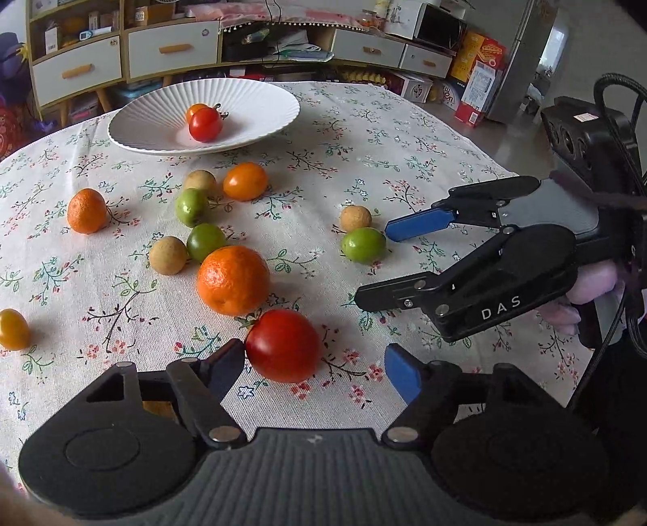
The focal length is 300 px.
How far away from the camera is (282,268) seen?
8.16 inches

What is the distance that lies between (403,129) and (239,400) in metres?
0.43

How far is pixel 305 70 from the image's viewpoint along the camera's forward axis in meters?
1.18

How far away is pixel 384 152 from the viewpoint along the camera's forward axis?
34.0 centimetres

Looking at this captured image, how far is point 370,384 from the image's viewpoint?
0.16 meters

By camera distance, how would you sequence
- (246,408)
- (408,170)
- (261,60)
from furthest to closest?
(261,60), (408,170), (246,408)

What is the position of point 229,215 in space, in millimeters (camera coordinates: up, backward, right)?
(49, -231, -67)

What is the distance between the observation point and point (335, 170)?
0.30 m

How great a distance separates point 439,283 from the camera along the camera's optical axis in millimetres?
141

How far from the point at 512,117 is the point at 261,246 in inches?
110.19

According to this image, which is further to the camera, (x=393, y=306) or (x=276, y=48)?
(x=276, y=48)

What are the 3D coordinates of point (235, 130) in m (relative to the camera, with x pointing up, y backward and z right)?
(0.161, -0.298, -0.087)

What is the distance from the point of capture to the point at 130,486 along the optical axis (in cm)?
3.7

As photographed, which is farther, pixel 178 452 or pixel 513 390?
pixel 513 390

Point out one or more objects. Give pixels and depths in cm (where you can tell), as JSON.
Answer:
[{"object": "white ribbed plate", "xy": [161, 121], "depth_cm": 28.3}, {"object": "red tomato", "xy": [205, 124], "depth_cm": 26.1}, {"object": "orange tomato", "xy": [244, 181], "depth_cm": 22.8}, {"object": "yellow tomato", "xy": [13, 329]}, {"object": "small mandarin", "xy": [85, 211], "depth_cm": 17.9}]

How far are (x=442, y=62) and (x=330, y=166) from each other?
186.7 centimetres

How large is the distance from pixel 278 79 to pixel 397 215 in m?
1.24

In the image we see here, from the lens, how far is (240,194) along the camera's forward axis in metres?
0.23
